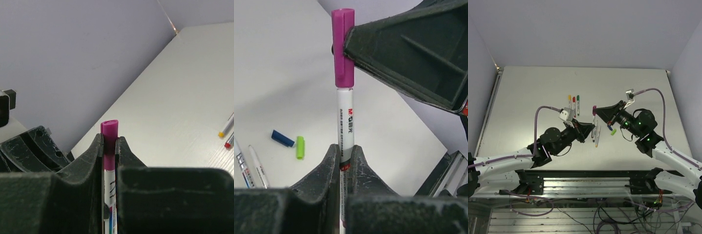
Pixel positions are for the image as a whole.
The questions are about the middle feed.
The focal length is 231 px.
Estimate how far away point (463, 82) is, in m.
0.146
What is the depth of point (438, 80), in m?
0.152
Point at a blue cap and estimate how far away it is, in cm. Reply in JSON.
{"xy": [282, 138], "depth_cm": 39.0}
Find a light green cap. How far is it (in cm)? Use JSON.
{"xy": [300, 147], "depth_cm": 39.9}
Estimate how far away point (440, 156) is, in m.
0.642
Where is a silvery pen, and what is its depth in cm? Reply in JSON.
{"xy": [344, 123], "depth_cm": 13.5}
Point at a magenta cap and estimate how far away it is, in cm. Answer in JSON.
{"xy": [340, 48], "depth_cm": 12.4}
